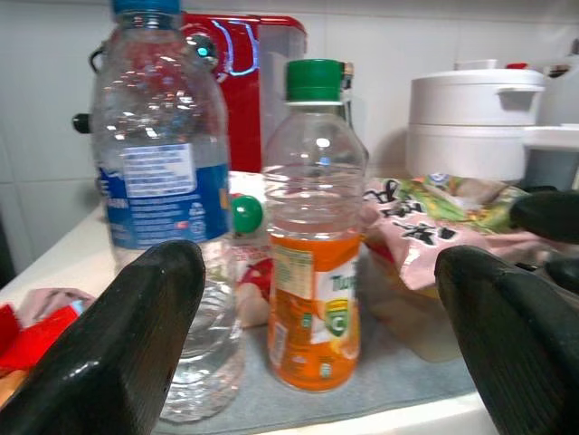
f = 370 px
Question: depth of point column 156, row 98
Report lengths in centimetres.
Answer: About 15.3 cm from the camera.

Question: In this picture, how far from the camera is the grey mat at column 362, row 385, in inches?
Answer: About 8.8 in from the camera.

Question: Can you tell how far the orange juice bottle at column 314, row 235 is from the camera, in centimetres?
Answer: Somewhere near 18.9 cm.

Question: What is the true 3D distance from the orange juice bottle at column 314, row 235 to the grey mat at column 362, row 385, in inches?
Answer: They're about 4.1 in apart.

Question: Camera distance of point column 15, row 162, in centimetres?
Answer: That's 62.8 cm.

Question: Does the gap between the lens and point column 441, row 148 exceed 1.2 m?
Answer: No.

